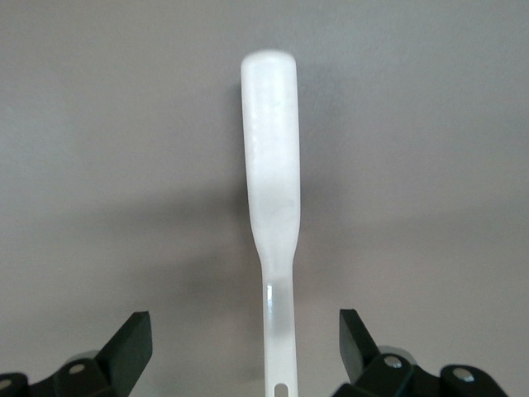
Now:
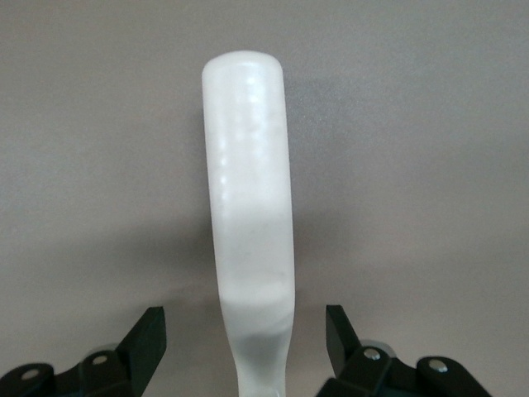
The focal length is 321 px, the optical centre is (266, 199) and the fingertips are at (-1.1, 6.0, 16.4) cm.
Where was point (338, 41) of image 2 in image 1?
[337, 34]
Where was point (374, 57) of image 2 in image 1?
[364, 46]
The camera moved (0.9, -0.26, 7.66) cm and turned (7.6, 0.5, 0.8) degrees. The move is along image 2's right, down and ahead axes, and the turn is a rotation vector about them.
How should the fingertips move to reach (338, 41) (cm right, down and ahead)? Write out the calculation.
Same point in image 1: (337, 34)
Lens distortion: small
Without the rotation = (337, 34) rotated by (-7.6, -0.5, -0.8) degrees = (328, 84)
Shift in y = 84 - 41 = 43 px
Pixels from centre = 84 - 199 = -115 px
Depth = (focal length · move down - pixels from centre · move ahead) / shift = (321 · (-0.26) - (-115) · 7.66) / 43 = (-83.46 - (-880.9)) / 43 = 797.44 / 43 = 18.5 cm
Right of the camera = (x - centre x) · depth / focal length = (338 - 266) · 18.5 / 321 = 4.1 cm
Down from the camera = (y - centre y) · depth / focal length = (41 - 199) · 18.5 / 321 = -9.1 cm
From the fingertips = (right, down, depth) - fingertips = (4.1, -9.1, 18.5) - (-1.1, 6.0, 16.4) = (5.2, -15.1, 2.1) cm
Would the fingertips close on that exact spot? no
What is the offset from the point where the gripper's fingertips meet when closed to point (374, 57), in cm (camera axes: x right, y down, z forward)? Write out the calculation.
Same point in image 1: (364, 46)
Lens distortion: small
Without the rotation = (364, 46) rotated by (-7.6, -0.5, -0.8) degrees = (354, 94)
Shift in y = 94 - 57 = 37 px
Pixels from centre = 94 - 199 = -105 px
Depth = (focal length · move down - pixels from centre · move ahead) / shift = (321 · (-0.26) - (-105) · 7.66) / 37 = (-83.46 - (-804.3)) / 37 = 720.84 / 37 = 19.5 cm
Right of the camera = (x - centre x) · depth / focal length = (374 - 266) · 19.5 / 321 = 6.6 cm
Down from the camera = (y - centre y) · depth / focal length = (57 - 199) · 19.5 / 321 = -8.6 cm
From the fingertips = (right, down, depth) - fingertips = (6.6, -8.6, 19.5) - (-1.1, 6.0, 16.4) = (7.7, -14.6, 3.1) cm
Would the fingertips close on that exact spot? no
